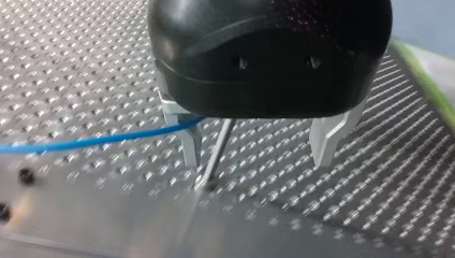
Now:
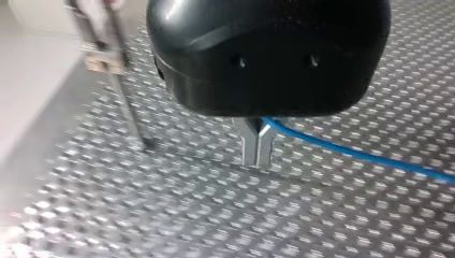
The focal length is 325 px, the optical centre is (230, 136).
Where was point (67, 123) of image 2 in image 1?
out of view
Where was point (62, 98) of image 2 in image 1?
out of view
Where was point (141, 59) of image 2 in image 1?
out of view
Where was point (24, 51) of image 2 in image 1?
out of view
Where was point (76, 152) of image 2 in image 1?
out of view
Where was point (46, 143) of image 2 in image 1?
out of view
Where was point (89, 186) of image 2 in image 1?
out of view
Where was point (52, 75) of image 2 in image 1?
out of view
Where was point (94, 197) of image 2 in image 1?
out of view
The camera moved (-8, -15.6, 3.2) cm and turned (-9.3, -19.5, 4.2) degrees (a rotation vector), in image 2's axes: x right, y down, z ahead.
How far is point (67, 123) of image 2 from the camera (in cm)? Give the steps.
In image 1: out of view, so can't triangulate
Depth ≈ 36.7 cm
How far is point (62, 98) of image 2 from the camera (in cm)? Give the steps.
In image 1: out of view, so can't triangulate
Depth ≈ 39.2 cm
